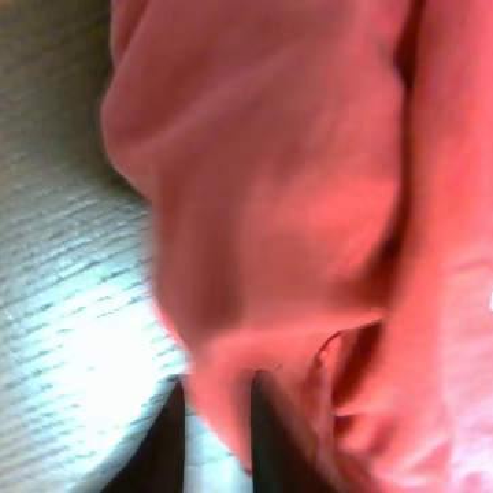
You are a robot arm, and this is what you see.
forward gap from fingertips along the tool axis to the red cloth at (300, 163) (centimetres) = 4.3
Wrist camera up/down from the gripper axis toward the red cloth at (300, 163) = up
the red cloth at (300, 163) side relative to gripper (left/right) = right
